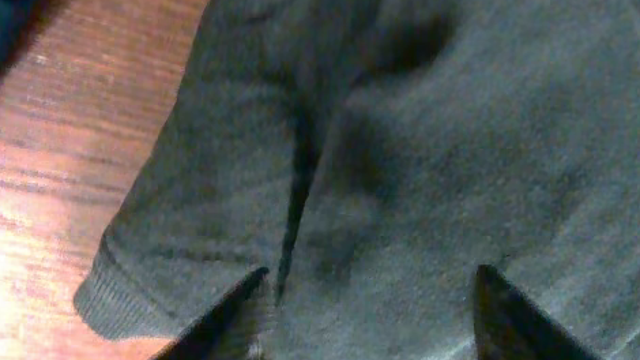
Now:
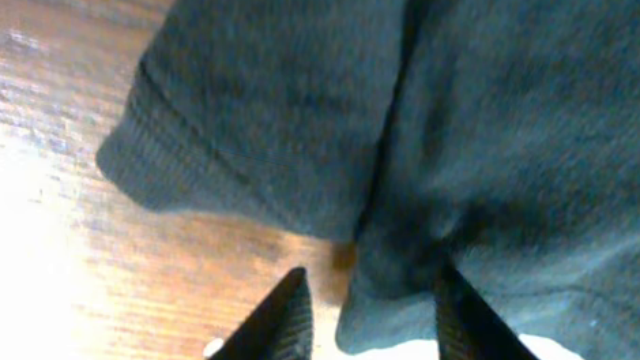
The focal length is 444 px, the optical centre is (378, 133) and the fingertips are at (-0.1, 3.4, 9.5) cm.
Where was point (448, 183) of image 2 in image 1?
[332, 322]
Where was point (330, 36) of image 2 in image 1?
[233, 213]
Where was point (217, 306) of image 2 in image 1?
out of view
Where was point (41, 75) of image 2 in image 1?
[24, 242]
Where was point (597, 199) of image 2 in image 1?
[438, 316]
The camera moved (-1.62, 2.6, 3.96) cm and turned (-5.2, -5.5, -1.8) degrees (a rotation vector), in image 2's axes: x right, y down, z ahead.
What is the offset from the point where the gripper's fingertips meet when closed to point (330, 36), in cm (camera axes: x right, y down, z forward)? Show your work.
Match in image 1: (233, 213)
Lens distortion: small
With the camera's turn undone = (233, 213) rotated by (5.2, 5.5, 1.8) degrees = (279, 167)
Disparity in y = 167 - 36 = 131 px
Pixels from centre = 167 - 133 = 34 px
Depth = (focal length * move down - pixels from centre * move ahead) / disparity = (444 * 2.6 - 34 * 3.96) / 131 = (1154.4 - 134.64) / 131 = 1019.76 / 131 = 7.8 cm
Right of the camera = (x - centre x) * depth / focal length = (330 - 378) * 7.8 / 444 = -0.8 cm
Down from the camera = (y - centre y) * depth / focal length = (36 - 133) * 7.8 / 444 = -1.7 cm
Offset = (right, down, depth) - fingertips = (-0.8, -1.7, 7.8) - (-0.1, 3.4, 9.5) = (-0.7, -5.1, -1.7) cm
Between the fingers? no
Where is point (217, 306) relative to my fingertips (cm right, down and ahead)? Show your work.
Match in image 1: out of view, so can't triangulate
Estimated depth ≈ 10.6 cm
Right of the camera = (x - centre x) * depth / focal length = (217 - 378) * 10.6 / 444 = -3.8 cm
Down from the camera = (y - centre y) * depth / focal length = (306 - 133) * 10.6 / 444 = 4.1 cm
Offset = (right, down, depth) - fingertips = (-3.8, 4.1, 10.6) - (-0.1, 3.4, 9.5) = (-3.7, 0.7, 1.1) cm
Between the fingers? maybe
